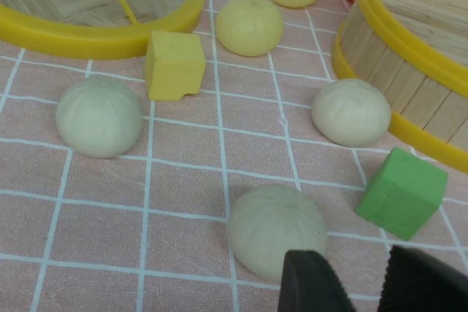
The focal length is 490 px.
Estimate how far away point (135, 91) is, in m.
0.356
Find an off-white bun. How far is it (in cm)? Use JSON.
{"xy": [276, 231], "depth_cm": 25.2}
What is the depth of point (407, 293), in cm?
10.6
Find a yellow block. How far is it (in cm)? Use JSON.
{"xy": [174, 67], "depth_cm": 33.2}
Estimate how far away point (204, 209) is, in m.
0.291
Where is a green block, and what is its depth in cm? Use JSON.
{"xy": [405, 193], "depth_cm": 28.7}
